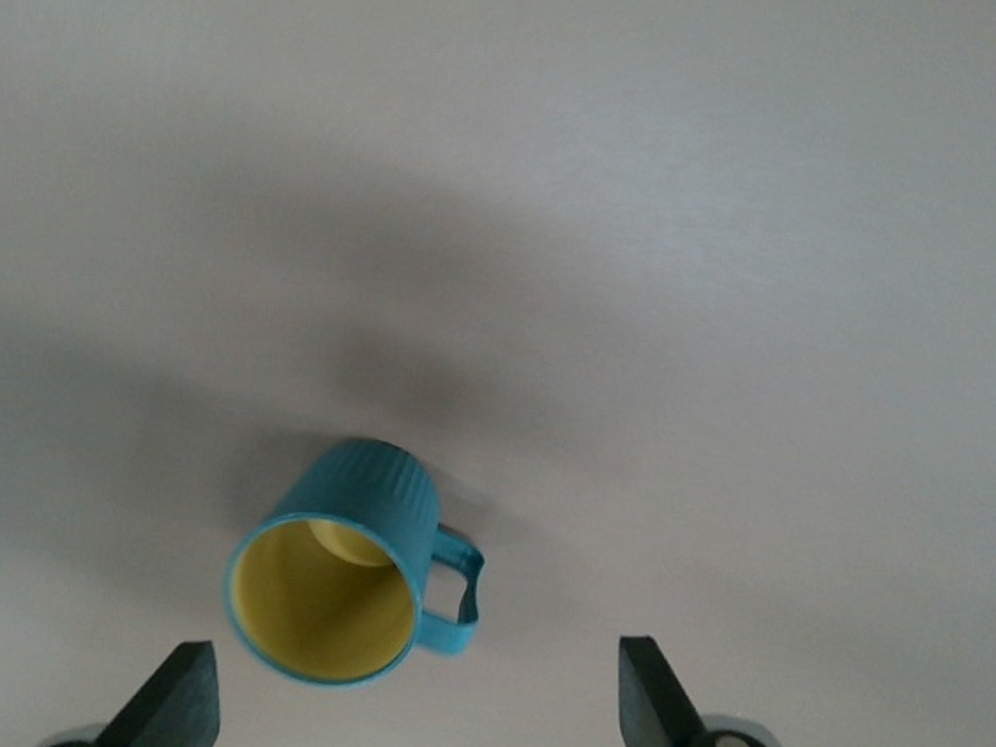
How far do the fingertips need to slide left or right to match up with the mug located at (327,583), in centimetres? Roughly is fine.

6 centimetres to the left.

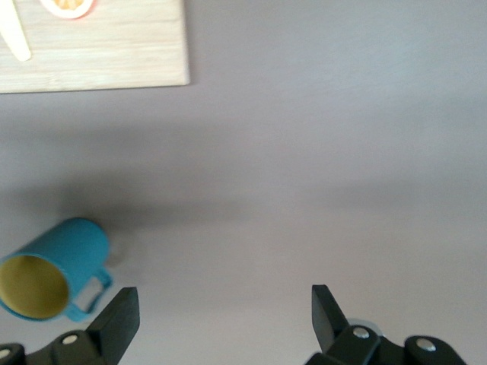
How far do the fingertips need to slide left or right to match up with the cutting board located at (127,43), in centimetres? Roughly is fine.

11 centimetres to the left.

